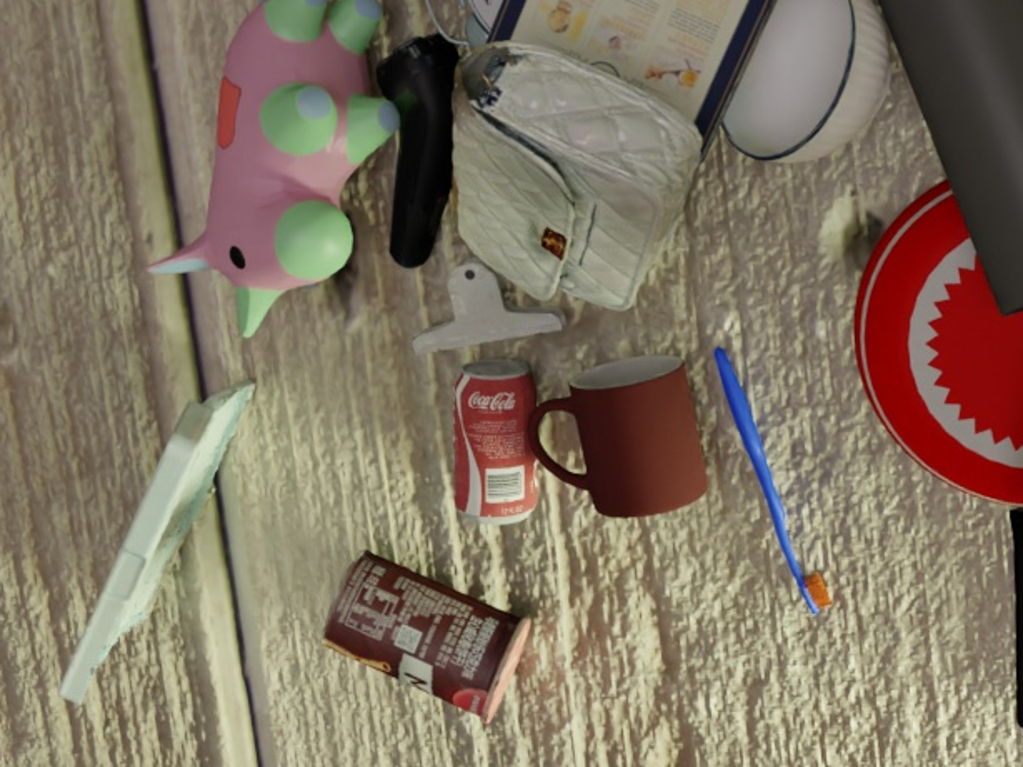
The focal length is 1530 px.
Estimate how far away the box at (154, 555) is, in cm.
99.7
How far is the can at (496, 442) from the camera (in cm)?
98.3
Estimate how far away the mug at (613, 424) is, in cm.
95.4
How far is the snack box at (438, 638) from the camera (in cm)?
100.3
